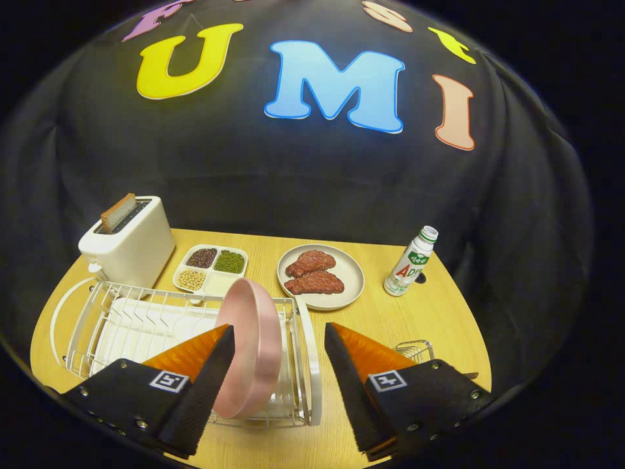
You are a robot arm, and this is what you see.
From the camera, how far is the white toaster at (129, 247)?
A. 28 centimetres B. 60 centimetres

A

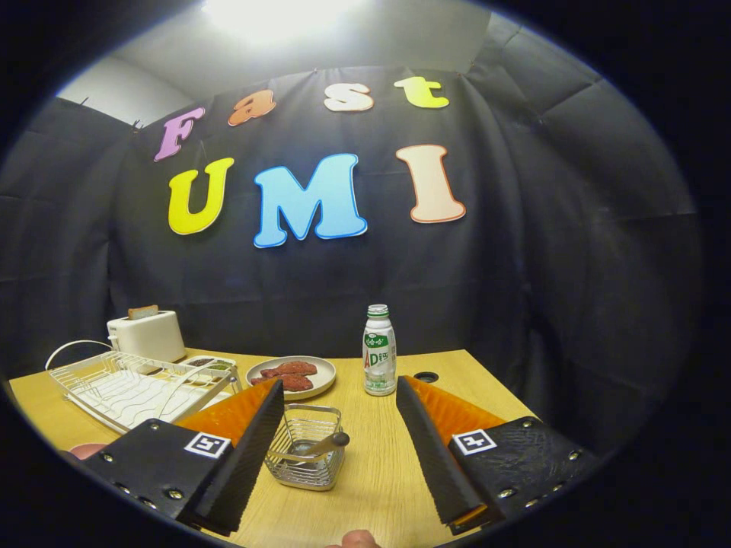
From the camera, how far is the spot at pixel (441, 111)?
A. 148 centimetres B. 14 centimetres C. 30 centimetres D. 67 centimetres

D

